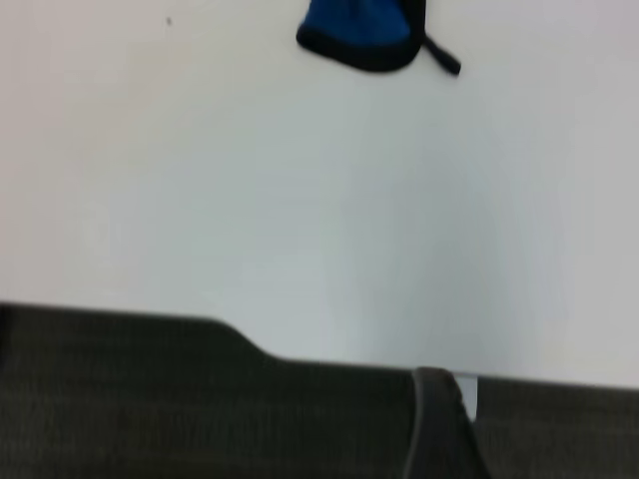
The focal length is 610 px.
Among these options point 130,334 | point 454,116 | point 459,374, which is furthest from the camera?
point 130,334

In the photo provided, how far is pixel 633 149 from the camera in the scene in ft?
1.56

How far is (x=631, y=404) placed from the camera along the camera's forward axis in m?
1.07

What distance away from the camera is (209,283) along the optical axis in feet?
1.51

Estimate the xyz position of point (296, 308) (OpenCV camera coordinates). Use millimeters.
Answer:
(-13, 48, 452)

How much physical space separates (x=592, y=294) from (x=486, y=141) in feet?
0.46

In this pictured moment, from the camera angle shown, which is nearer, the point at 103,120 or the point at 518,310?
the point at 518,310

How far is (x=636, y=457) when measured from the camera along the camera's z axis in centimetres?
105.9

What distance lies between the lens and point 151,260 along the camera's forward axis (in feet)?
1.53

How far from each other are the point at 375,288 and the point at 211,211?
0.14 meters

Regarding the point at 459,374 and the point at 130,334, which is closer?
the point at 459,374

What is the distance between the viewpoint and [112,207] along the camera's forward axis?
47.9cm

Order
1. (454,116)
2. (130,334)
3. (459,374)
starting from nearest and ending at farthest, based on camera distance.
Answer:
(459,374) → (454,116) → (130,334)

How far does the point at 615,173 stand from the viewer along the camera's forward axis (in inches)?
18.55

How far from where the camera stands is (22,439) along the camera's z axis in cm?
103.8

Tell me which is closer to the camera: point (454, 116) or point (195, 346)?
point (454, 116)

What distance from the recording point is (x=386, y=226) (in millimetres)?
466

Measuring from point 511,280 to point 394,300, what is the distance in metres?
0.09

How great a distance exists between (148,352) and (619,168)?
2.712 ft

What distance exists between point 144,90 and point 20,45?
0.382 feet

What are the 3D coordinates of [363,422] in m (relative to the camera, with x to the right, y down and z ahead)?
(0.085, 0.303, 1.037)

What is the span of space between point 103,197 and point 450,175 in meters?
0.27

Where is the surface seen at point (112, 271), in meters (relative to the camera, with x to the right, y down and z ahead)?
(-0.154, 0.021, 0.465)
